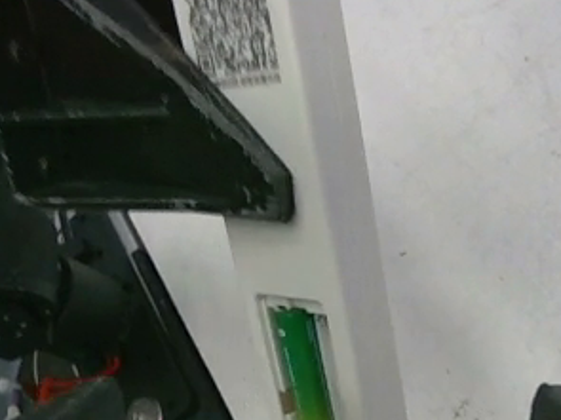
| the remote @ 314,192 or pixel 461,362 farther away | Pixel 461,362. |
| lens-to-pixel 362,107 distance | 49.0 cm. |
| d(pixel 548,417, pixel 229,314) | 36.3 cm. |
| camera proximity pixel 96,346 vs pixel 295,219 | Pixel 295,219. |
